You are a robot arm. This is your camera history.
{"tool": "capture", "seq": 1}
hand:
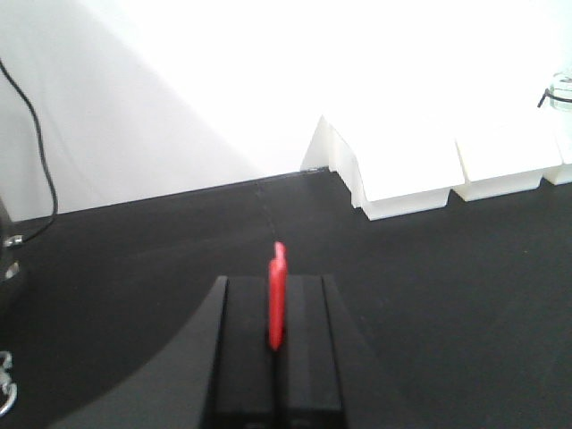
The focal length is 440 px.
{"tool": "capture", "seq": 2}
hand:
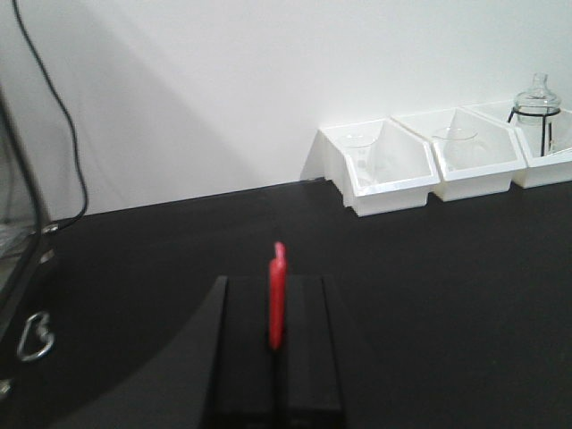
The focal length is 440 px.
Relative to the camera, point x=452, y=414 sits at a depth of 0.427 meters.
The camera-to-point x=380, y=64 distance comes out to 0.907 meters.
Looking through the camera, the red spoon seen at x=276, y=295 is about 0.099 meters away.
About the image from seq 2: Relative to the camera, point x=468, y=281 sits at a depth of 0.604 meters.
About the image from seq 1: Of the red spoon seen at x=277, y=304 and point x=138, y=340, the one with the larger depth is point x=138, y=340.
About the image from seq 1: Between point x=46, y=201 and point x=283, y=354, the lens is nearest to point x=283, y=354.
